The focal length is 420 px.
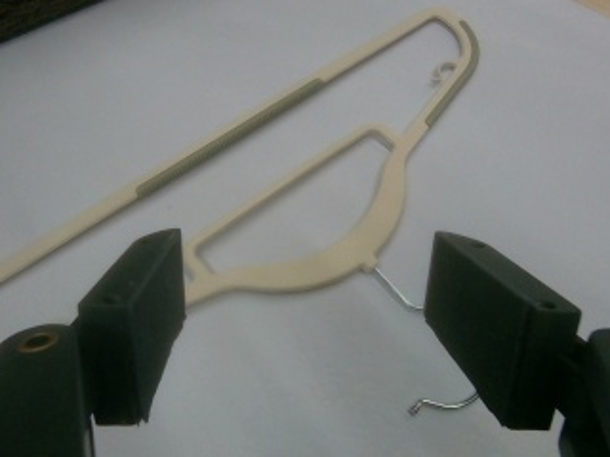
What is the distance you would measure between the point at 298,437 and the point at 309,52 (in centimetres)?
26.4

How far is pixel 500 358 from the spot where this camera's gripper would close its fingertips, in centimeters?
5.3

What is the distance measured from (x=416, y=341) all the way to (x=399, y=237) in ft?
0.19

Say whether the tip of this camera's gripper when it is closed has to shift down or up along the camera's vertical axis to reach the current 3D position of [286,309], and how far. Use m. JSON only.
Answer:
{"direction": "down", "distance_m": 0.036}

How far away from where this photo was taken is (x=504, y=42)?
12.91 inches

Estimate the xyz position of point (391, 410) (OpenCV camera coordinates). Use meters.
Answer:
(0.039, 0.084, 0.195)

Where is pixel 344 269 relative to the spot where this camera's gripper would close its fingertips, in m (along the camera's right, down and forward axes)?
(0.022, 0.015, 0.112)

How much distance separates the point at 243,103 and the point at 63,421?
26.6 cm

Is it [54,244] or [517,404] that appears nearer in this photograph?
[517,404]

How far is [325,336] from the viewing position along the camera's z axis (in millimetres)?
210

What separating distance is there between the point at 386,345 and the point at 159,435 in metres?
0.12

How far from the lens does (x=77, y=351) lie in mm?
61

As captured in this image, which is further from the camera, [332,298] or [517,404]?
[332,298]

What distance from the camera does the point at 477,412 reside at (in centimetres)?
19.6

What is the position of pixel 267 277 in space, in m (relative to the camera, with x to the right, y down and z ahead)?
(-0.020, 0.026, 0.221)

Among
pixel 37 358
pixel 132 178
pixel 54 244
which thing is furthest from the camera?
pixel 132 178

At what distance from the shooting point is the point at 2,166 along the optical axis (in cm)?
25.6

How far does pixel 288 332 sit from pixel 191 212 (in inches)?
3.64

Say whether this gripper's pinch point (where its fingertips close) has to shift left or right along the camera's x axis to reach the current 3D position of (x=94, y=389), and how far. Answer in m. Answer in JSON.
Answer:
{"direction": "left", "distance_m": 0.034}

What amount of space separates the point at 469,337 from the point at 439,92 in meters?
0.25

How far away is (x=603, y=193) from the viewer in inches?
10.23

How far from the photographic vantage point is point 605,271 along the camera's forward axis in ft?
0.77

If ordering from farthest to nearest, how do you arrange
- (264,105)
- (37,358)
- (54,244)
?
(264,105)
(54,244)
(37,358)

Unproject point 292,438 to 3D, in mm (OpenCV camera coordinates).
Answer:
(-6, 95, 187)

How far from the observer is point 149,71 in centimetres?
30.4

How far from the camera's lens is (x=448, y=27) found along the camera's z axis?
33.6 centimetres
